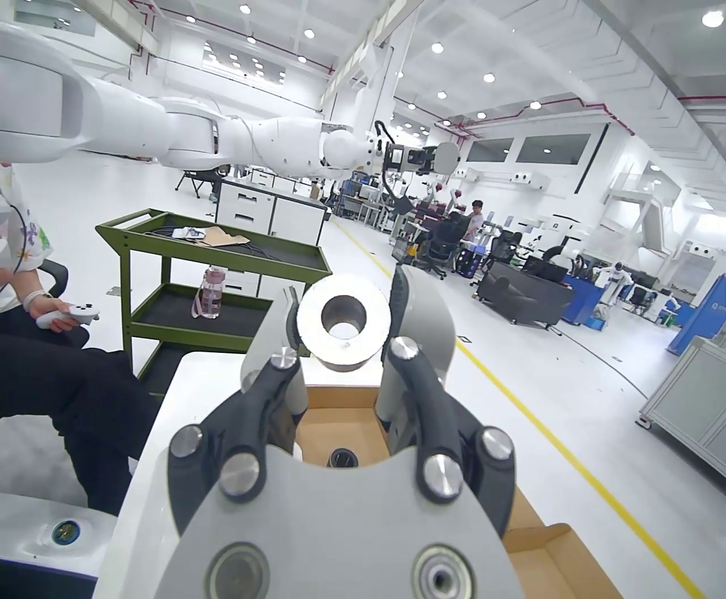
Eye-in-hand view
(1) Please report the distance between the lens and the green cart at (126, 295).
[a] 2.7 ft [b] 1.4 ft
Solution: a
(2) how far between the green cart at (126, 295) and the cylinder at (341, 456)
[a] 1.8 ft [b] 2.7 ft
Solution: b
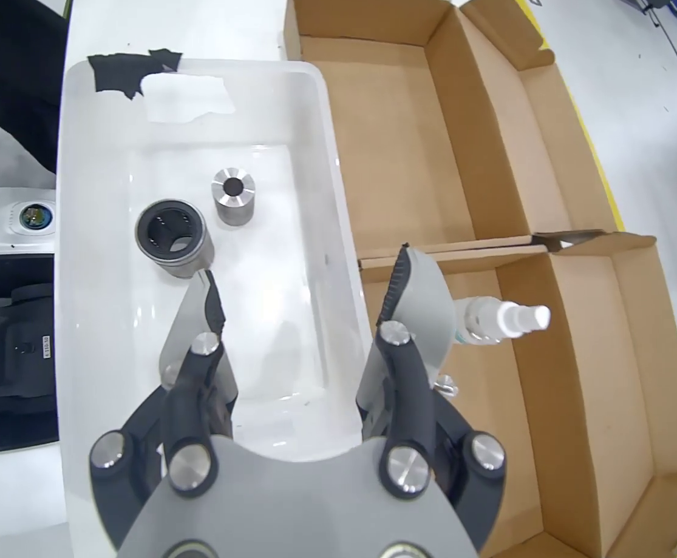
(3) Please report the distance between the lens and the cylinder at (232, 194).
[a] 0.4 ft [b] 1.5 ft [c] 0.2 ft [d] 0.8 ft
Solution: d
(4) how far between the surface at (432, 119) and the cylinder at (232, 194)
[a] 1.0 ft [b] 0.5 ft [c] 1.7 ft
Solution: a
